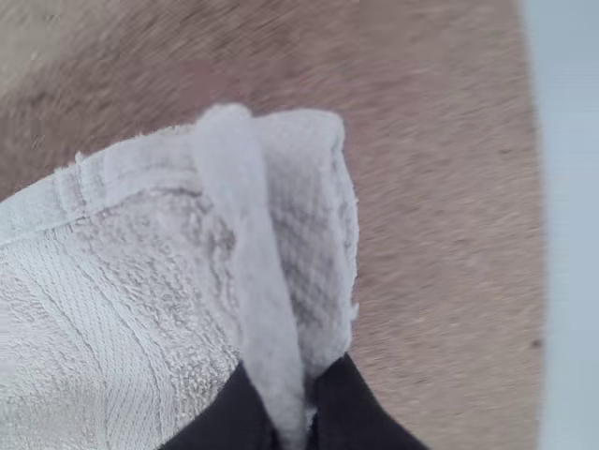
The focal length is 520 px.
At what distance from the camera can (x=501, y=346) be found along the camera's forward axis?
12.9cm

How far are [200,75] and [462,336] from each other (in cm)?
9.5

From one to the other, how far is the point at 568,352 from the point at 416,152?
0.074 metres

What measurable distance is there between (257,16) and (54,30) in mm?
61

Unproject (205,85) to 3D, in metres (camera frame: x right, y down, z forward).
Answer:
(-0.025, -0.037, 0.119)

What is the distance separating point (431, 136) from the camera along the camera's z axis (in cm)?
11.6

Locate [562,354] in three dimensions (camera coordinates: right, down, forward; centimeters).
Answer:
(7.4, 3.4, 12.8)

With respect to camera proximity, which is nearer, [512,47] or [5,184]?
[512,47]

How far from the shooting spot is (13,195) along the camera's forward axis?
0.433 ft

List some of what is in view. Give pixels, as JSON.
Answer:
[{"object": "white towel", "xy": [122, 281]}]

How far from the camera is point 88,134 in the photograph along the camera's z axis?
12.6cm

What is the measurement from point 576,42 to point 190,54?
0.098 meters

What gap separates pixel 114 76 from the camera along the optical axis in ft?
0.396

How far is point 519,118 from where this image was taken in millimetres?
113

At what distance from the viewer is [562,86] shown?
10.9 cm

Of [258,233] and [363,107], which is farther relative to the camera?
[363,107]

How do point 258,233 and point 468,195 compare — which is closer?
point 258,233

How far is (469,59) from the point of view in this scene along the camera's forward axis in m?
0.110
